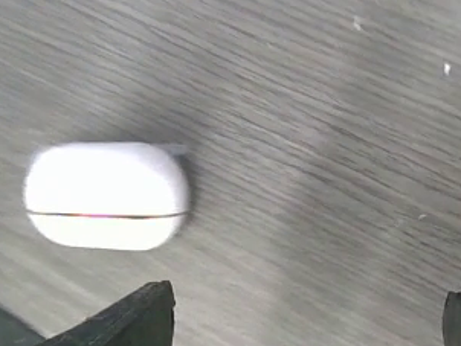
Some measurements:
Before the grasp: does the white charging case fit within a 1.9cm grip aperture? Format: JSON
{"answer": false}
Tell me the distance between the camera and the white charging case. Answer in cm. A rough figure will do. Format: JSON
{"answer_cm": 22}
